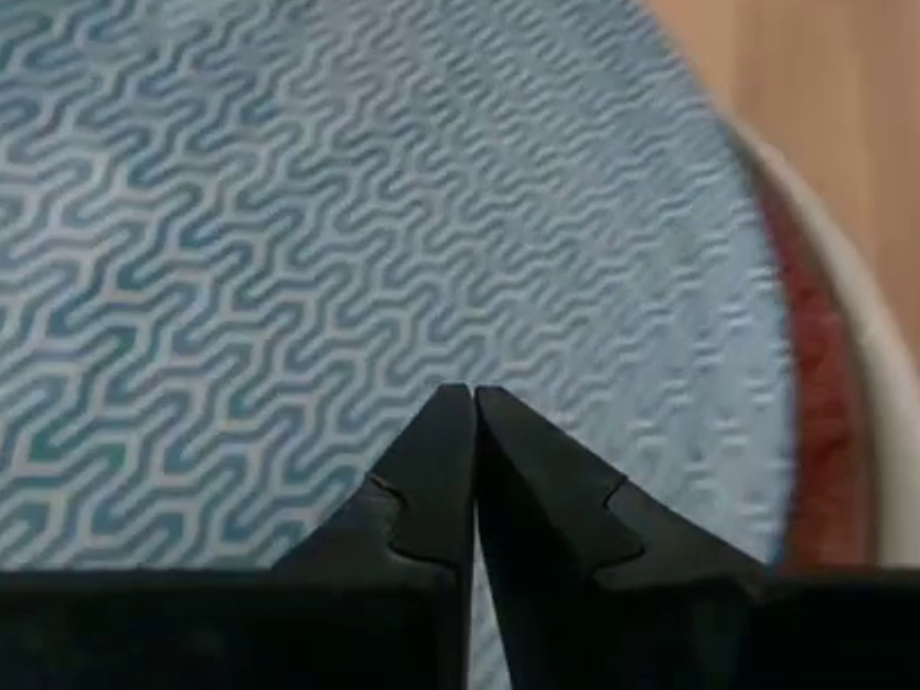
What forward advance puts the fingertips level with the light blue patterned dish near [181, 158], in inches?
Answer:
~1.0 in
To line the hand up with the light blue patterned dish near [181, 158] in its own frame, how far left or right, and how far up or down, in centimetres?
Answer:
4.8 cm to the left / 3.4 cm up
